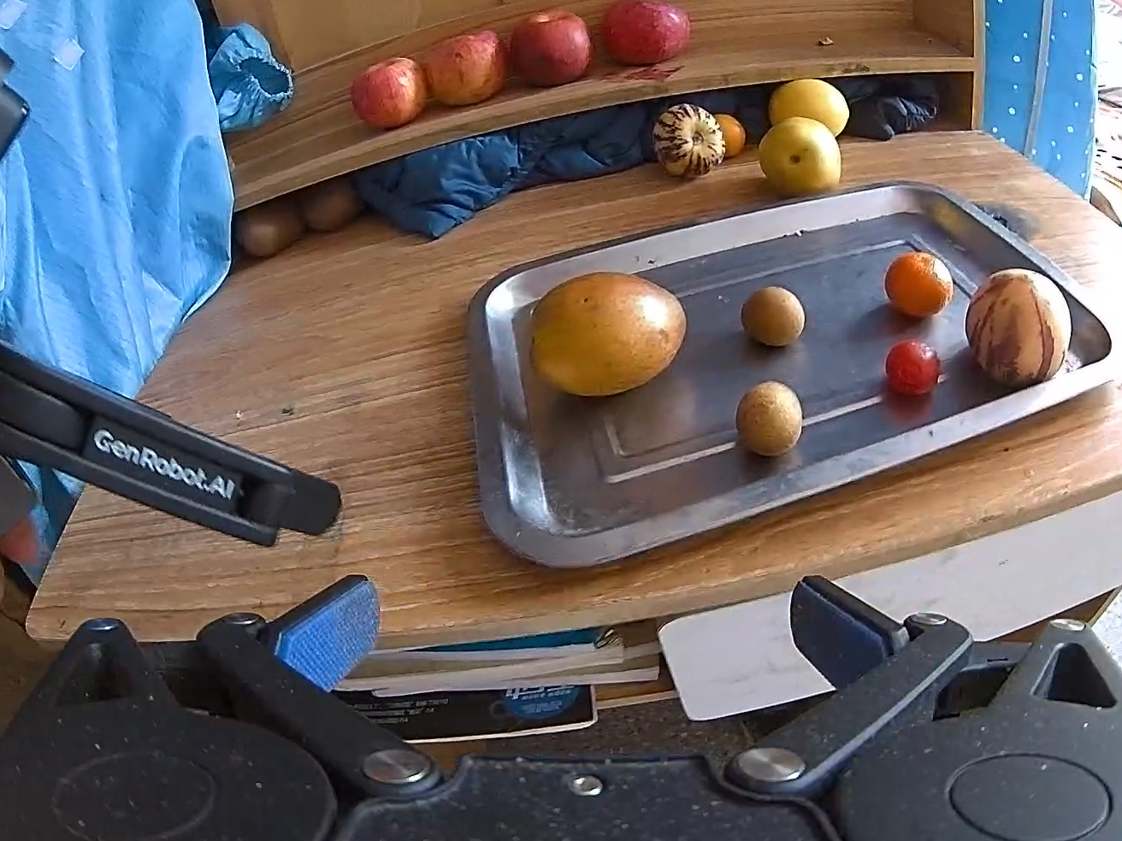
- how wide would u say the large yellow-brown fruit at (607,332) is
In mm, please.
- Approximately 65 mm.
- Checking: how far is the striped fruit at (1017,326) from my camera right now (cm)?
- Approximately 21.3 cm.
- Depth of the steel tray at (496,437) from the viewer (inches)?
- Approximately 10.2 in.
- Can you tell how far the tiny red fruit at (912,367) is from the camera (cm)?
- Approximately 23.8 cm.
